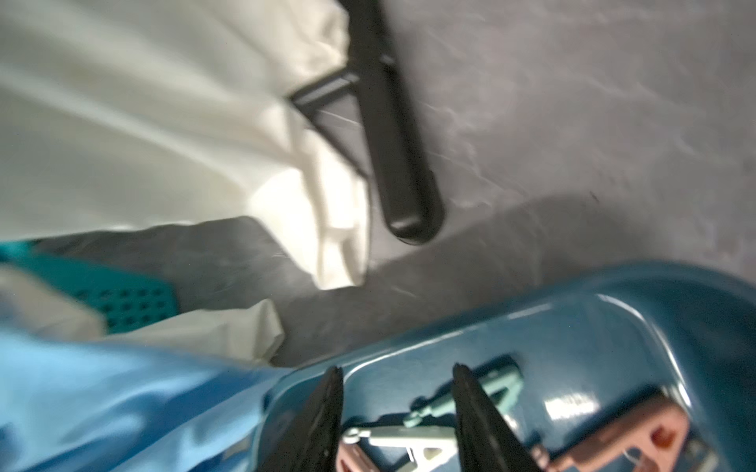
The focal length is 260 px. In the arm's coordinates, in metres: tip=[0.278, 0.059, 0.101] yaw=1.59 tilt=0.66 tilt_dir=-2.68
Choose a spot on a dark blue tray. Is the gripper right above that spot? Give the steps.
Dark blue tray: at (623, 333)
Going straight down, the gripper lands at: (434, 327)
Gap right in the picture ~ 0.105 m
Gap up in the picture ~ 0.004 m
Picture right, in the arm's axes = (cos(yaw), sin(yaw)) = (cos(1.59), sin(1.59)) = (-0.019, 1.000)
Picture up, in the arm's axes = (-sin(yaw), cos(yaw)) = (-1.000, -0.019)
Move = gap right * picture right + gap up * picture up = 0.105 * (-0.019, 1.000) + 0.004 * (-1.000, -0.019) = (-0.006, 0.105) m
Target = tip + move = (0.278, 0.059) + (-0.006, 0.105) = (0.272, 0.164) m
Distance to move = sqrt((-0.006)**2 + 0.105**2) = 0.105 m
Lined up (within 0.02 m)? 0.105 >= 0.02, so no
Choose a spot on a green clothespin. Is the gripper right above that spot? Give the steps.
Green clothespin: at (502, 379)
Going straight down, the gripper lands at: (434, 327)
Gap right in the picture ~ 0.042 m
Gap up in the picture ~ -0.024 m
Picture right, in the arm's axes = (cos(yaw), sin(yaw)) = (cos(1.59), sin(1.59)) = (-0.019, 1.000)
Picture up, in the arm's axes = (-sin(yaw), cos(yaw)) = (-1.000, -0.019)
Move = gap right * picture right + gap up * picture up = 0.042 * (-0.019, 1.000) + (-0.024) * (-1.000, -0.019) = (0.023, 0.042) m
Target = tip + move = (0.278, 0.059) + (0.023, 0.042) = (0.301, 0.101) m
Distance to move = sqrt(0.023**2 + 0.042**2) = 0.048 m
Lined up (within 0.02 m)? 0.048 >= 0.02, so no
